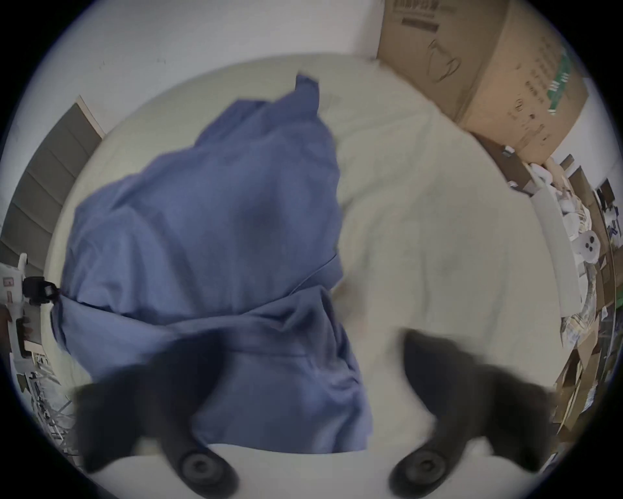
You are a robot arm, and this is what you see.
Which sits in front relative to the camera, the spot at pixel (470, 293) or the spot at pixel (169, 298)? Answer: spot at pixel (470, 293)
How much greater is the camera distance to the spot at pixel (161, 150) than to the spot at pixel (269, 191)? Report lengths in cm. Digits only. Answer: 5.1
What's the z-distance of the spot at pixel (322, 192) from the camera? Report lengths in cm. Digits only. Answer: 17.8
Now find how far the spot at pixel (169, 298) is from the spot at pixel (421, 176). Report lengths in cm. Digits only. Answer: 34.4
Give the depth of the spot at pixel (421, 176) relative to the camera. Report lengths in cm. Digits only. Answer: 19.0
Estimate the camera's range to the spot at pixel (391, 180). Report lengths in cm. Digits only. Answer: 18.5
